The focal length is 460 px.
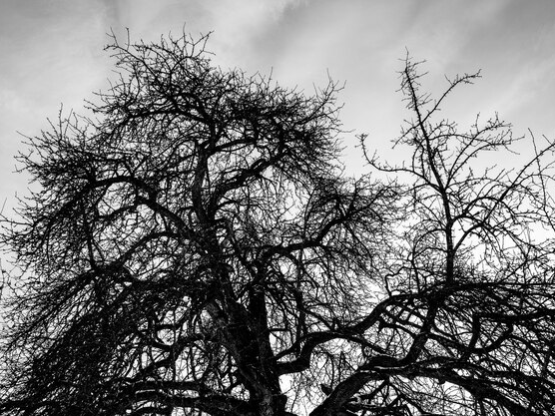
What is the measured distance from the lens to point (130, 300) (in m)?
4.66

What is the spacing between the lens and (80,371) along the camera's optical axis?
13.7 feet

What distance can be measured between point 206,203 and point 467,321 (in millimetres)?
3977

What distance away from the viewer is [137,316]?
4239 millimetres

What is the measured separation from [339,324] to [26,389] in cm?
349

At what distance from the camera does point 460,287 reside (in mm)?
4269

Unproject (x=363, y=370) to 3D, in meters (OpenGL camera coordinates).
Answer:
(1.07, -2.01, -5.64)

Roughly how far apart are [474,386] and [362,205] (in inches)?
143

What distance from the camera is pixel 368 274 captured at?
7.18 metres

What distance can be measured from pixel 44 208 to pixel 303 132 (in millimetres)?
4009

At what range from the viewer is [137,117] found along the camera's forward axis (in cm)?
703

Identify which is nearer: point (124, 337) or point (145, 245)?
point (124, 337)

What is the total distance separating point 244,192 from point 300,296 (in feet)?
8.38

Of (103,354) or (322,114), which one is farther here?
(322,114)

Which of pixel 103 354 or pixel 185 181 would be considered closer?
pixel 103 354

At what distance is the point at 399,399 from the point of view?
6.56 meters

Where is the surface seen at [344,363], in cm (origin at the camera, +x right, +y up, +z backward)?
(113, -261, -764)

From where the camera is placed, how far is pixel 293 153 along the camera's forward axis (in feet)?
24.0

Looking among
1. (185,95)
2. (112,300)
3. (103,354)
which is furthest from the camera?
(185,95)

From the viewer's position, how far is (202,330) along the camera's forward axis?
4322mm

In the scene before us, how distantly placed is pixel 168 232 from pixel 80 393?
2415mm

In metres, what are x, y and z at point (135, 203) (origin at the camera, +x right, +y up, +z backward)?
(-2.06, 0.07, -6.57)

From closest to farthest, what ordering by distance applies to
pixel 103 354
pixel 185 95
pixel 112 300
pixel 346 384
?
1. pixel 103 354
2. pixel 112 300
3. pixel 346 384
4. pixel 185 95
